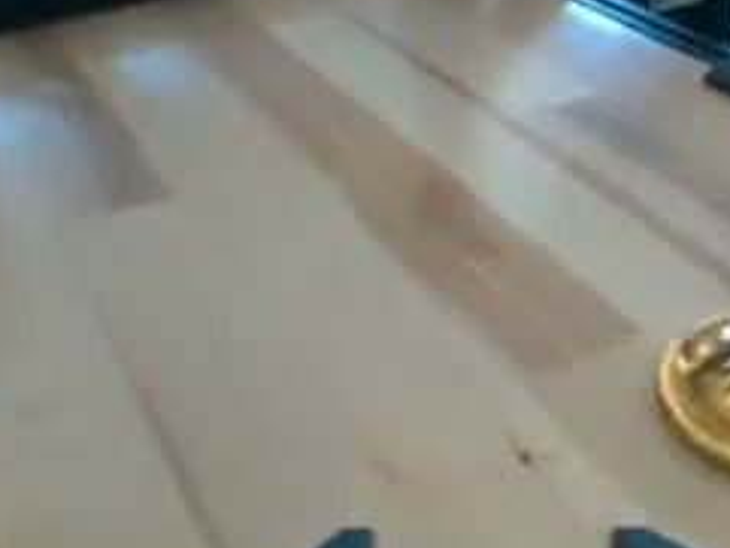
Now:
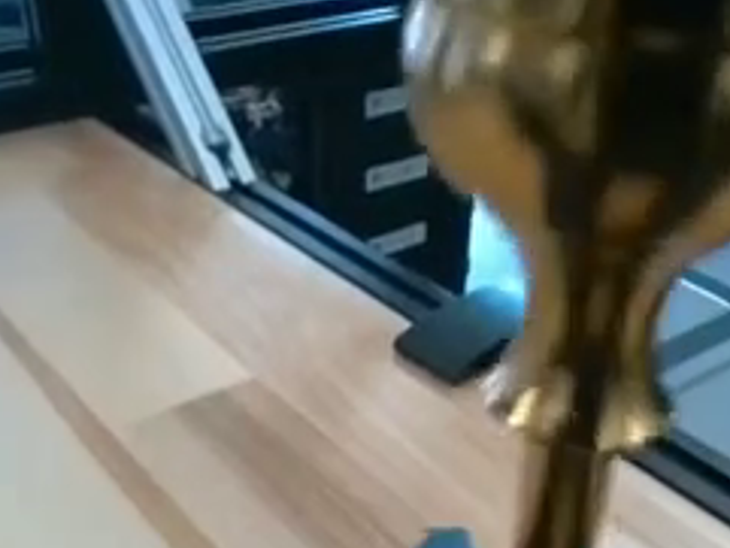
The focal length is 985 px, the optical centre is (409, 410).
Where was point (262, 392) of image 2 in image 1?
[615, 104]
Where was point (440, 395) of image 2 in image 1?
out of view
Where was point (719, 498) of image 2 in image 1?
out of view
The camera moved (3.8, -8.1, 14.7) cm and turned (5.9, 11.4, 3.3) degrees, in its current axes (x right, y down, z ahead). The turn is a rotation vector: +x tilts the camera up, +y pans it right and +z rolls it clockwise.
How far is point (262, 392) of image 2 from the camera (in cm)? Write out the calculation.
Match in image 1: (615, 104)
Lens distortion: small
With the camera's turn undone = (615, 104) rotated by (-5.9, -11.4, -3.3) degrees = (399, 212)
Parallax in y = 212 - 392 = -180 px
Pixels from centre = 212 - 410 = -198 px
Depth = (focal length · move down - pixels from centre · move ahead) / parallax = (985 · (-8.1) - (-198) · 14.7) / (-180) = (-7978.5 - (-2910.6)) / (-180) = -5067.9 / (-180) = 28.2 cm
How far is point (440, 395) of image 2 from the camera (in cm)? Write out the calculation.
Match in image 1: out of view, so can't triangulate
Estimated depth ≈ 27.8 cm
